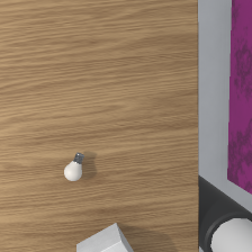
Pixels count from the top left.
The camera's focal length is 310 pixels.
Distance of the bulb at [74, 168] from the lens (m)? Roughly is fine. It's 0.38 m away.
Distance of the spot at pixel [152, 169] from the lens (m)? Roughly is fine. It's 0.42 m away.
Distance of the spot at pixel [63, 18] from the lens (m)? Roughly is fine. It's 0.38 m away.
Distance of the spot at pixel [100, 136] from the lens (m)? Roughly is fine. It's 0.40 m away.
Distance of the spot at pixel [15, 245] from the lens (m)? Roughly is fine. It's 0.40 m away.
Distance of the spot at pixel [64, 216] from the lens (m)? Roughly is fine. It's 0.41 m away.
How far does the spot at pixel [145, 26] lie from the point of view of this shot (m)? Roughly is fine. Estimated at 0.40 m.
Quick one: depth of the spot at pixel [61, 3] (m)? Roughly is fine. Approximately 0.38 m.
